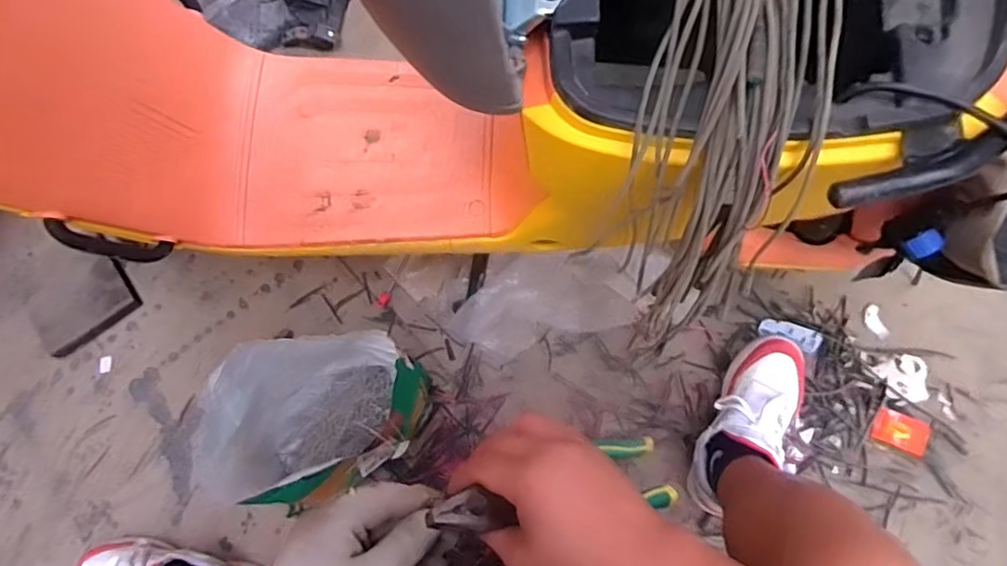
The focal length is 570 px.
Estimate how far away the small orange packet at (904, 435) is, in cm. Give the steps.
Endpoints: (872, 420), (928, 443)
Physical size ≈ 9.1 cm
Size in pixels = √((928 − 872)² + (443 − 420)²) = 61 px
Depth = focal length × physical size / size in pixels = 570 × 9.1 / 61 = 85.0 cm
